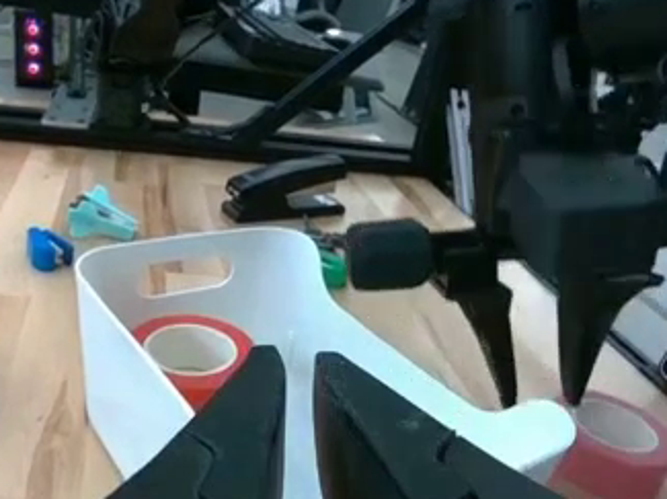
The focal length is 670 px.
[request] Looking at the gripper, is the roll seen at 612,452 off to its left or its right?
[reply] right
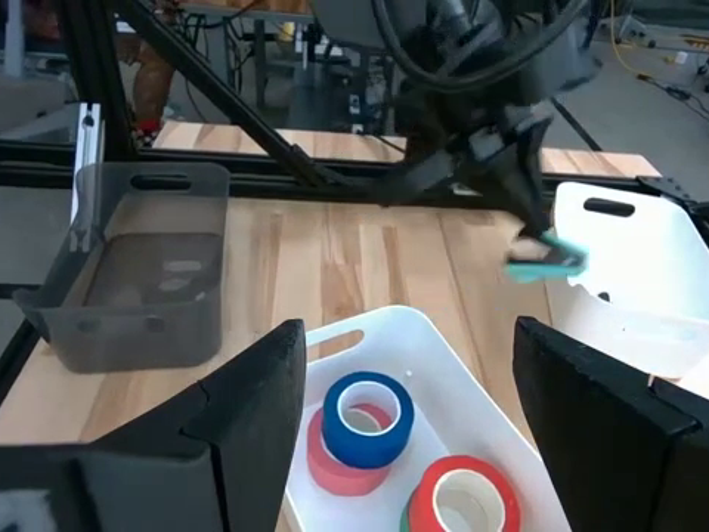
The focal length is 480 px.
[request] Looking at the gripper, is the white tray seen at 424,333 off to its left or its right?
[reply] right
